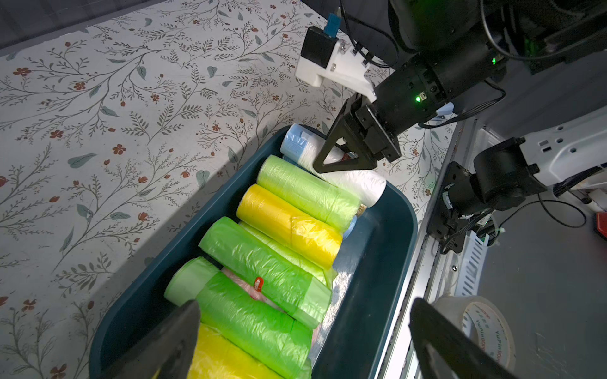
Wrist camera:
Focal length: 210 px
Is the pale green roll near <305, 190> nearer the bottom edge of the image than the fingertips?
No.
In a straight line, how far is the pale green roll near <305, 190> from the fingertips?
179 mm.
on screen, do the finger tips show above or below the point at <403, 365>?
Above.
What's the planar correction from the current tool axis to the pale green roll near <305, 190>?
3 mm to the right, 35 mm down.
